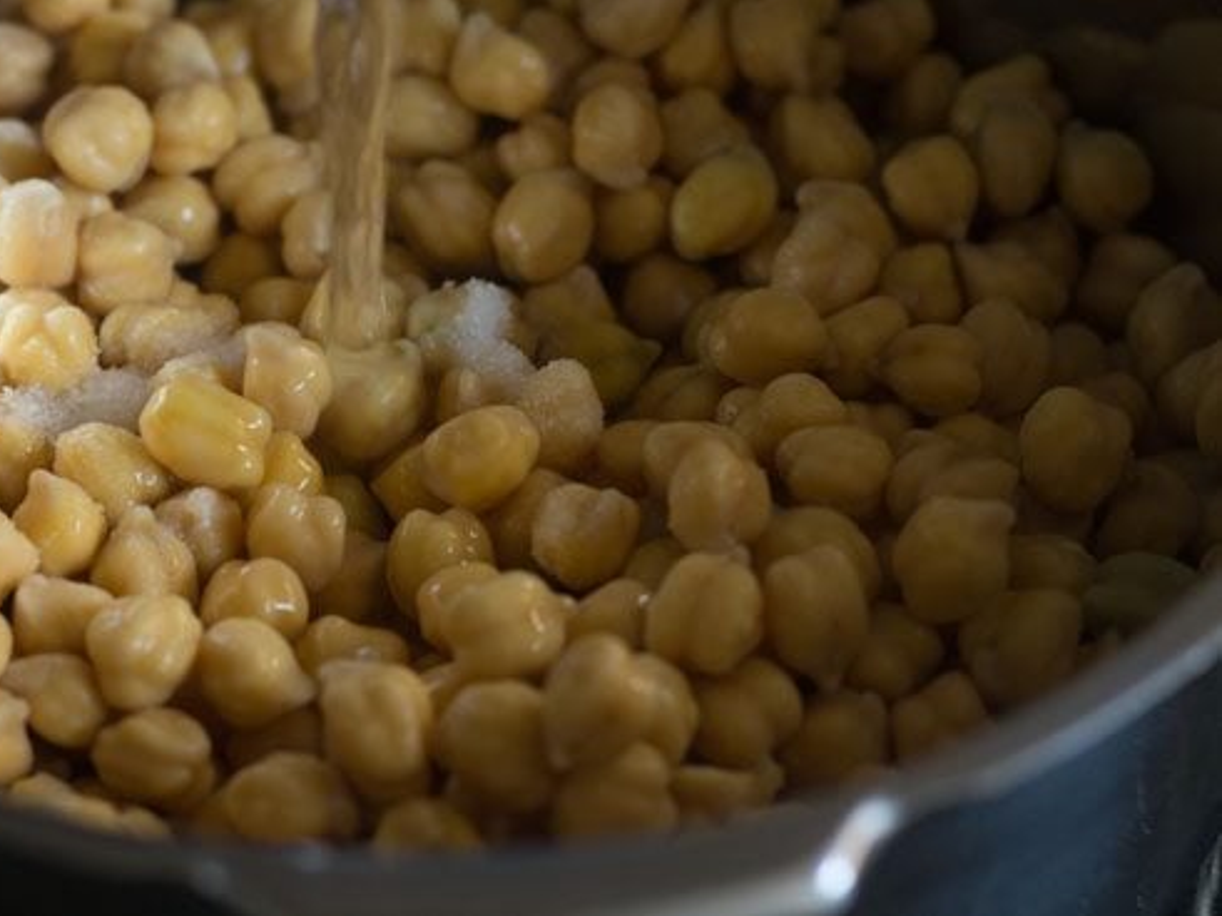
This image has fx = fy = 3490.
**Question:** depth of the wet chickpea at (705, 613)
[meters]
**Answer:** about 0.342 m

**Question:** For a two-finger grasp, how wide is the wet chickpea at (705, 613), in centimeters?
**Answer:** about 1.1 cm

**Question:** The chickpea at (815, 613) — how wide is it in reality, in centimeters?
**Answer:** about 1.0 cm

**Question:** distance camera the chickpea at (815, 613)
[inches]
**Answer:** about 13.5 in

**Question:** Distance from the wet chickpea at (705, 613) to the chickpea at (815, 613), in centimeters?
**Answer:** about 1.1 cm

